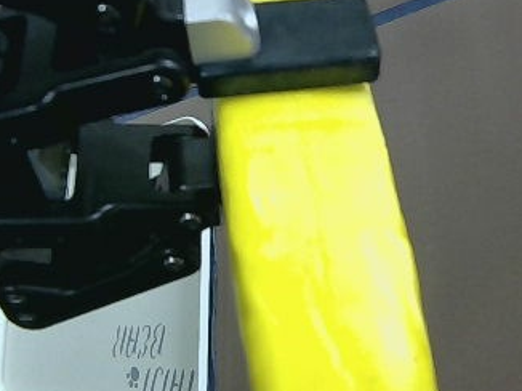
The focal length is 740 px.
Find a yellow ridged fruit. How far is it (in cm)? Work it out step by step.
Position in the image: (324, 262)
Edge pixels: (242, 331), (418, 300)
Size in the image = √((418 − 242)² + (331 − 300)²) = 179 px
Actual size ≈ 3.4 cm
Distance from the camera = focal length × actual size ÷ size in the image = 740 × 3.4 ÷ 179 = 14.1 cm
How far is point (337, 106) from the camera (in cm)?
16.0
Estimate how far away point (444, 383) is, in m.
0.45
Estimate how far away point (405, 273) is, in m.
0.14
